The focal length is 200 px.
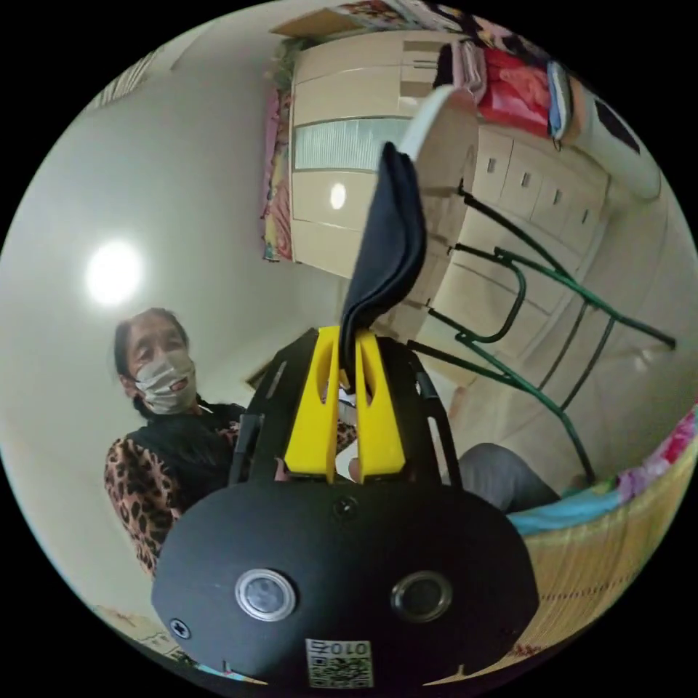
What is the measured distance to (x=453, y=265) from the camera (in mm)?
1385
